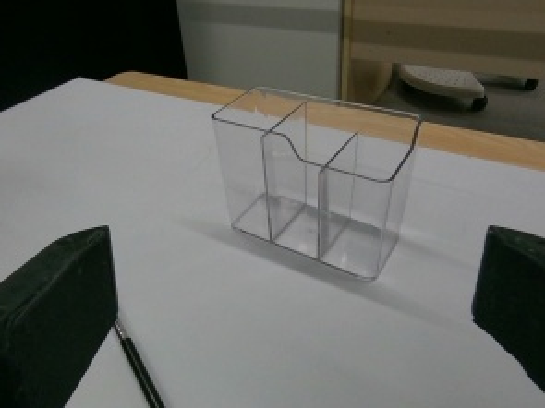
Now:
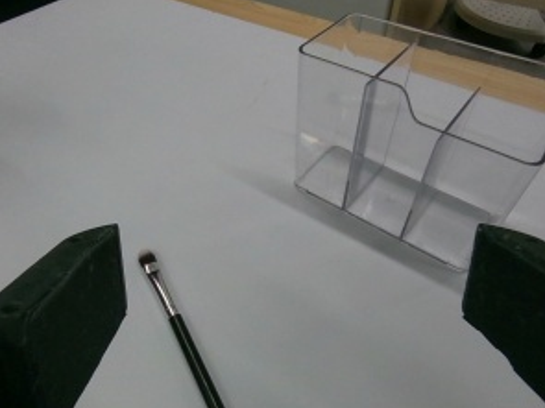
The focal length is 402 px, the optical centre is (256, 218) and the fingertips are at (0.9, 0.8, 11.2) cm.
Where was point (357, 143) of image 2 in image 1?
[268, 184]
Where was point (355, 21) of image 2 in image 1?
[260, 91]
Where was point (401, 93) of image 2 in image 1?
[286, 140]
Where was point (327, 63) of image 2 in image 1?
[232, 124]
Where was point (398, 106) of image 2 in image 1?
[289, 151]
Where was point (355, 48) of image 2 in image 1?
[264, 110]
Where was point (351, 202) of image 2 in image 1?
[278, 235]
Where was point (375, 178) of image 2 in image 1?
[299, 214]
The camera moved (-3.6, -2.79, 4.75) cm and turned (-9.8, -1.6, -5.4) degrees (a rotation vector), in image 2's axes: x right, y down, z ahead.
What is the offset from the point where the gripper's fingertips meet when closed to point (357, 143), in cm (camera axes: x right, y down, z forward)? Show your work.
In image 1: (268, 184)
Lens distortion: small
With the camera's turn undone = (268, 184) rotated by (9.8, 1.6, 5.4) degrees = (286, 115)
Shift in x = 286 - 357 = -71 px
Pixels from centre = 286 - 256 = 30 px
Depth = (focal length * move right - pixels from centre * move ahead) / shift = (402 * (-3.6) - 30 * 4.75) / (-71) = (-1447.2 - 142.5) / (-71) = -1589.7 / (-71) = 22.4 cm
Right of the camera = (x - centre x) * depth / focal length = (357 - 256) * 22.4 / 402 = 5.6 cm
Down from the camera = (y - centre y) * depth / focal length = (143 - 218) * 22.4 / 402 = -4.2 cm
From the fingertips = (right, down, depth) - fingertips = (5.6, -4.2, 22.4) - (0.9, 0.8, 11.2) = (4.7, -5.0, 11.2) cm
Would the fingertips close on that exact spot? no
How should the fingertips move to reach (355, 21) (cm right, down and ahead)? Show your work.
In image 1: (260, 91)
Lens distortion: small
With the camera's turn undone = (260, 91) rotated by (9.8, 1.6, 5.4) degrees = (288, 12)
Shift in x = 288 - 355 = -67 px
Pixels from centre = 288 - 256 = 32 px
Depth = (focal length * move right - pixels from centre * move ahead) / shift = (402 * (-3.6) - 32 * 4.75) / (-67) = (-1447.2 - 152) / (-67) = -1599.2 / (-67) = 23.9 cm
Right of the camera: about 5.9 cm
Down from the camera: about -11.9 cm
From the fingertips = (right, down, depth) - fingertips = (5.9, -11.9, 23.9) - (0.9, 0.8, 11.2) = (5.0, -12.7, 12.7) cm
Would the fingertips close on that exact spot? no
